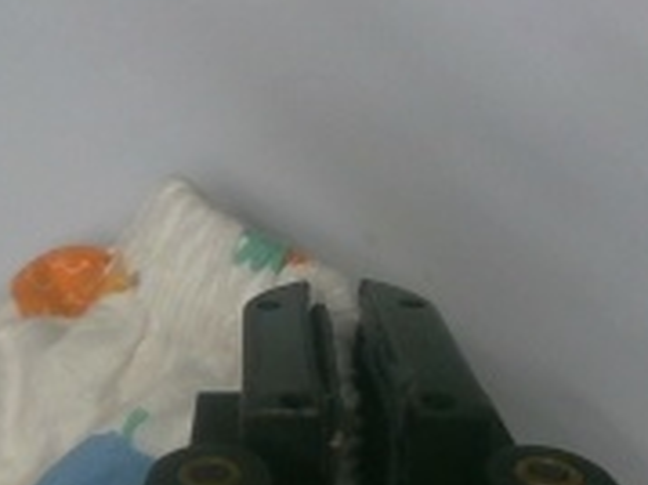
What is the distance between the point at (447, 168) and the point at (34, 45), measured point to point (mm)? 99 millimetres.
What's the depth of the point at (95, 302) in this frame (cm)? 15.3 centimetres.
